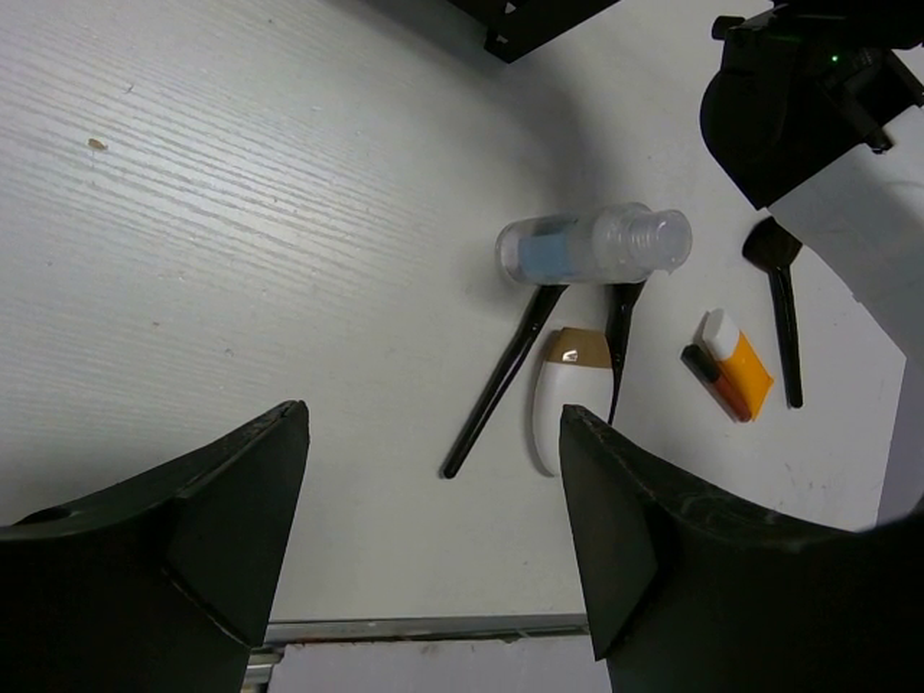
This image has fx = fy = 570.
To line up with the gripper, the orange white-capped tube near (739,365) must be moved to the left in this image.
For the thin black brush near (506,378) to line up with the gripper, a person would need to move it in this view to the left.
